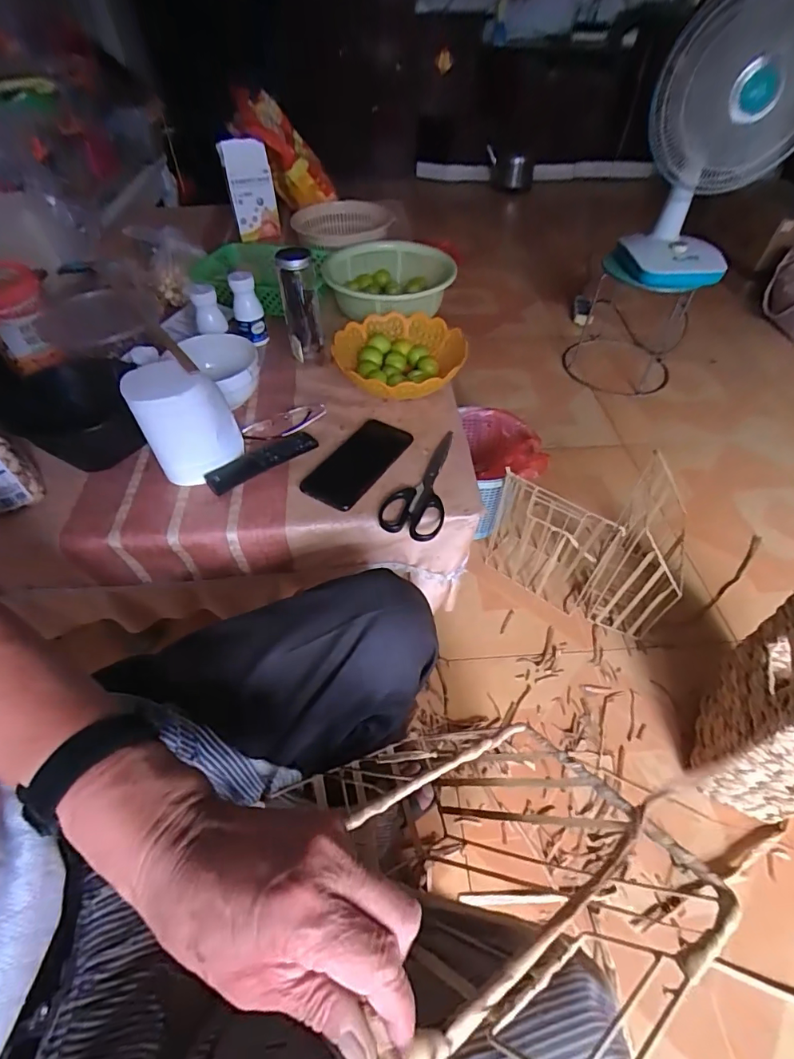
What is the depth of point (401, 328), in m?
0.692
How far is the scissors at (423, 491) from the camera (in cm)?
59.7
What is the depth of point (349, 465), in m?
0.609
